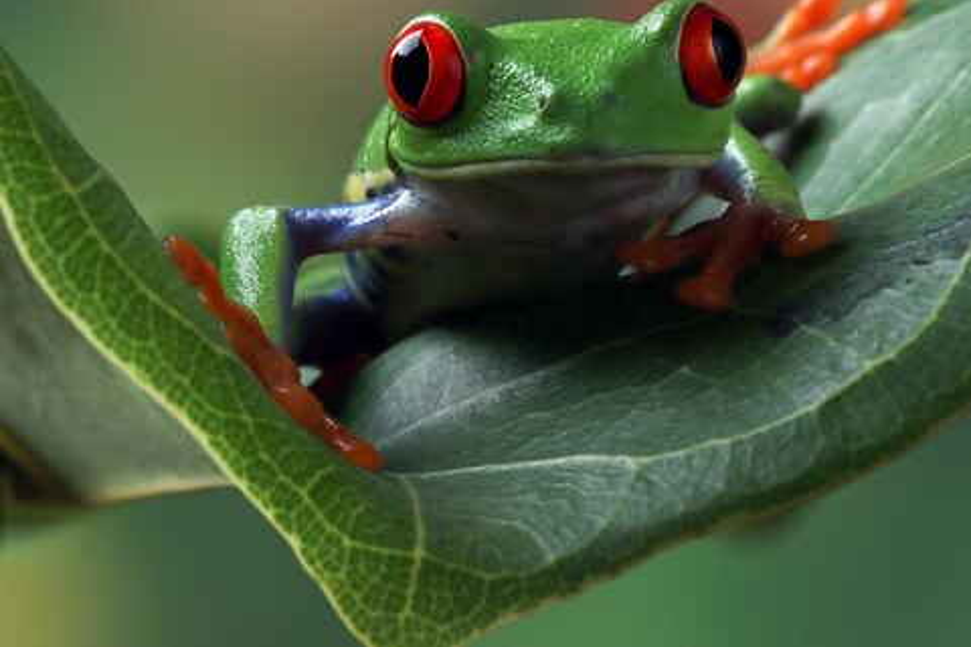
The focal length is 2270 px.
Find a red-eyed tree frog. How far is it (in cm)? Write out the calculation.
Pixel: (531, 178)
Edges: (215, 312), (901, 15)
Apparent size = sqrt((901 - 215)**2 + (312 - 15)**2) = 748 px
Actual size ~ 4.1 cm
Distance from the camera = focal length * actual size / apparent size = 2270 * 4.1 / 748 = 12.4 cm
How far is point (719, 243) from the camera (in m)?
0.121
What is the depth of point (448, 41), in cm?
12.0
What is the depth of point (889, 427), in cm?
9.7
